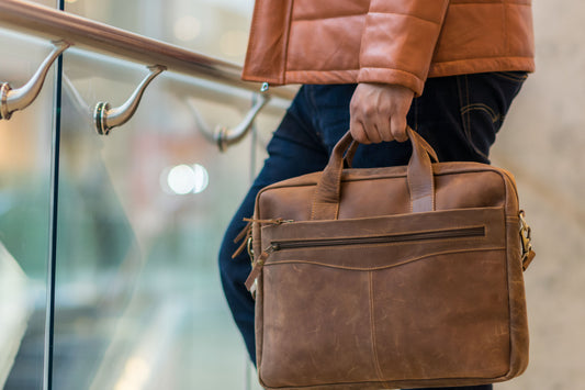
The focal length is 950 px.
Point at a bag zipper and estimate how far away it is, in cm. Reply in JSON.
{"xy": [358, 242], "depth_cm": 132.9}
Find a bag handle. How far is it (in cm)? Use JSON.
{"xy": [413, 177], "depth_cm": 130.9}
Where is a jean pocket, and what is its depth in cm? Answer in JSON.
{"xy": [486, 106], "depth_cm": 137.0}
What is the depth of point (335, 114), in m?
1.44
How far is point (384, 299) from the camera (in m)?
1.30
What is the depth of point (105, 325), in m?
1.54
